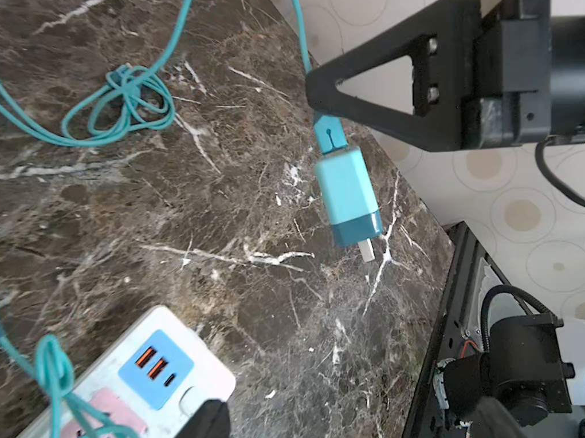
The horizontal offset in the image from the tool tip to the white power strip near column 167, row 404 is 11.3 cm left.
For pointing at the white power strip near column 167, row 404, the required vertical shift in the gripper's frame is down.
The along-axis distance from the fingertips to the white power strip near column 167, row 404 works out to 9.7 cm.
